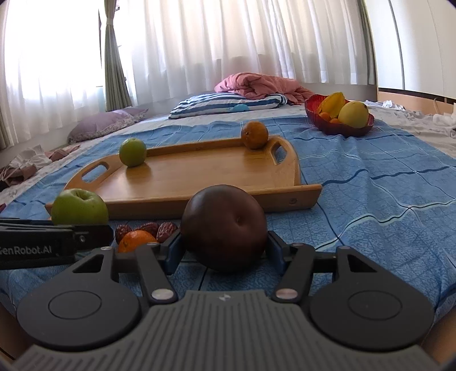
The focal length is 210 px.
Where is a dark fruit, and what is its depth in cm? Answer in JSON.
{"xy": [224, 228], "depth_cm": 11.2}
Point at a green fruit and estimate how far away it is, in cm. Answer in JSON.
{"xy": [75, 206], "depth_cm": 14.3}
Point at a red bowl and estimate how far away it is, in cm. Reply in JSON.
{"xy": [330, 129], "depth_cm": 49.1}
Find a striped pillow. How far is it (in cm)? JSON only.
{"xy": [217, 102], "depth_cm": 118.6}
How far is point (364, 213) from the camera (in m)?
0.151
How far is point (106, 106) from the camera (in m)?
1.526
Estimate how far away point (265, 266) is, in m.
0.139
